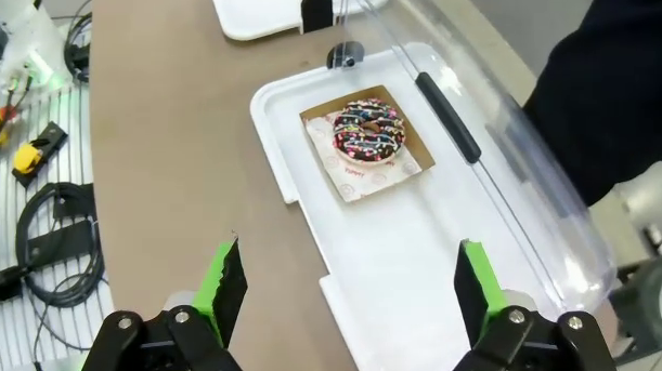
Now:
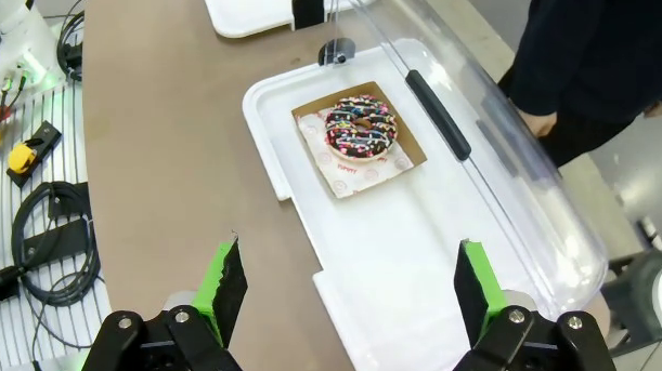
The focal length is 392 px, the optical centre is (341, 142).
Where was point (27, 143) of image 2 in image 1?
[33, 143]
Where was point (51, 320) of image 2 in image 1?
[54, 321]
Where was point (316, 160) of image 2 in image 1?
[324, 164]
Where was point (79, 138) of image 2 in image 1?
[85, 140]
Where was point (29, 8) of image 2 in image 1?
[37, 8]
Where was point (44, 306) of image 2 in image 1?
[47, 307]
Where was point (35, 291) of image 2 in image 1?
[38, 292]
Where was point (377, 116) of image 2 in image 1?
[385, 120]
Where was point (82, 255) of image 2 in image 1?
[87, 257]
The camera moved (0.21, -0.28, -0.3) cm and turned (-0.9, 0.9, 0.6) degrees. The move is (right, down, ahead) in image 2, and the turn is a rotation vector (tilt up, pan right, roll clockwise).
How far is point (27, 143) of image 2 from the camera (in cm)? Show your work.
Same point in image 1: (33, 143)
Lens distortion: too large to triangulate
Estimated depth ≈ 62.4 cm
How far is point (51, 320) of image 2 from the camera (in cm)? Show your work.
Same point in image 1: (54, 321)
Lens distortion: too large to triangulate
Estimated depth ≈ 48.7 cm
